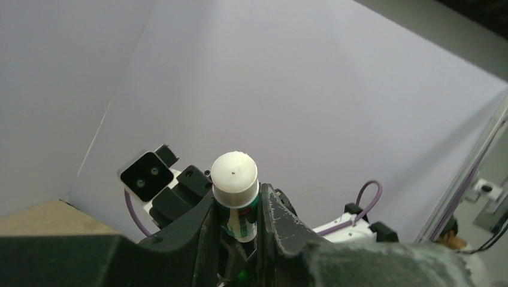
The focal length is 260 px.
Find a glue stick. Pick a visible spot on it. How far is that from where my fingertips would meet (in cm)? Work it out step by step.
Where the fingertips would meet: pixel (244, 188), depth ≈ 14.8 cm
Glue stick: pixel (233, 170), depth ≈ 9.7 cm
Forward = object depth − fingertip depth = 9.7 − 14.8 = -5.1 cm
Right of the fingertips ≈ -0.1 cm
Down from the fingertips ≈ -1.5 cm
Distance = √(forward² + right² + down²) = √((-5.1)² + (-0.1)² + (-1.5)²) = 5.3 cm
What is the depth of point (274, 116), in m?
0.77
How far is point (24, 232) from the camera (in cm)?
61.0
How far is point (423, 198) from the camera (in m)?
0.76
